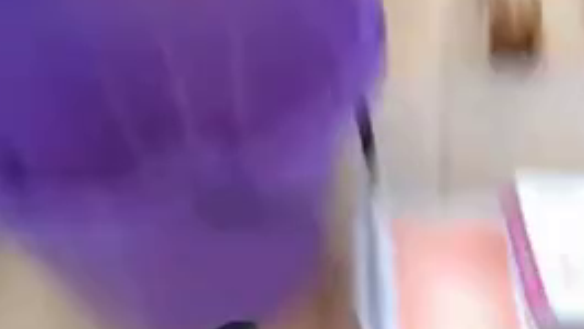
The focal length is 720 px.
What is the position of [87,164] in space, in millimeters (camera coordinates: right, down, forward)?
(-89, 1, 343)

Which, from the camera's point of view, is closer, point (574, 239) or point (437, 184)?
point (574, 239)

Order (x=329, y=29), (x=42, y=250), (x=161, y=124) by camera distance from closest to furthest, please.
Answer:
1. (x=42, y=250)
2. (x=329, y=29)
3. (x=161, y=124)

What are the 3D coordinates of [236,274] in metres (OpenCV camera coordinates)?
(-0.019, 0.040, 0.262)

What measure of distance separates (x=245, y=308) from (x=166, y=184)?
10.6 cm

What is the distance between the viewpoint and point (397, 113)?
1.320ft

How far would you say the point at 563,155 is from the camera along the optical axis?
372mm

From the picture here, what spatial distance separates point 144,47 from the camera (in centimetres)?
33.6

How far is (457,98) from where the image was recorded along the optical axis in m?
0.407

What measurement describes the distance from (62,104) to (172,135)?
54 mm

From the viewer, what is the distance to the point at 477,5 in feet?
1.520

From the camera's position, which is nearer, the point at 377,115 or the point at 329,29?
the point at 329,29

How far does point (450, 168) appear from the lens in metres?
0.373

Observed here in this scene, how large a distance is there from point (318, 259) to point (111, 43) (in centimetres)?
12.9

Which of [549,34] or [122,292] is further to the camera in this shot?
[549,34]

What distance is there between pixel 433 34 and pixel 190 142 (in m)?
0.172

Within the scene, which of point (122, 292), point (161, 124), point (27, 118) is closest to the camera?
point (122, 292)

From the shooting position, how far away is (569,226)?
29.6cm

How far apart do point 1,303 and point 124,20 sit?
138 mm

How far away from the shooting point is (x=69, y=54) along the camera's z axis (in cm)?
32.3

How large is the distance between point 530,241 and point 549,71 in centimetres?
16.6

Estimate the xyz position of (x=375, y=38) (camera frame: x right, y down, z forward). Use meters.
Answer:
(0.028, -0.041, 0.239)

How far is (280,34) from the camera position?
0.315m
